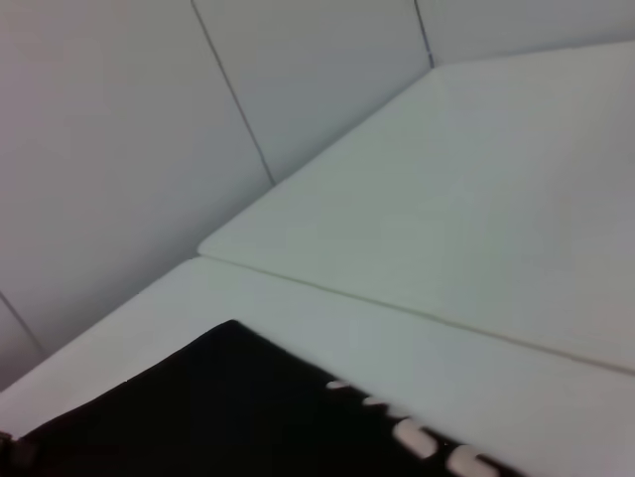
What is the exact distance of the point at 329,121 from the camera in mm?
962

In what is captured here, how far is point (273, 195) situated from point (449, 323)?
43.5 cm

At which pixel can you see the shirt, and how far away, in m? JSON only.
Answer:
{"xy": [229, 407], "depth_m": 0.487}

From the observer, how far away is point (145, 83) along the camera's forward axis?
2.523ft

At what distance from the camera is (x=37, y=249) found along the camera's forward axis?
73.4 centimetres

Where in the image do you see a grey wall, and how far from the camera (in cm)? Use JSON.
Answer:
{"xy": [149, 119], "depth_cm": 78.2}

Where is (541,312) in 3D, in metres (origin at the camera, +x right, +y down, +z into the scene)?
(0.164, 0.054, 0.456)

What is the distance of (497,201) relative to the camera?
0.616 metres

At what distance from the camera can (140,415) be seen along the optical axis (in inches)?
20.52

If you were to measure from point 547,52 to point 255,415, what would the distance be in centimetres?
73.2

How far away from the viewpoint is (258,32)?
850mm

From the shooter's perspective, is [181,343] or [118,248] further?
[118,248]

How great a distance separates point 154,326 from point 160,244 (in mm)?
189

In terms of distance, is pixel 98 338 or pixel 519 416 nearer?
pixel 519 416

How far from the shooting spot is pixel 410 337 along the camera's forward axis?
487 millimetres

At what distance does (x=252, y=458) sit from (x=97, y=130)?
1.594 ft

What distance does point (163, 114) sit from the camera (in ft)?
2.596

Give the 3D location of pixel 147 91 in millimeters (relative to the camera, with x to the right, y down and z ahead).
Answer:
(-225, -190, 773)
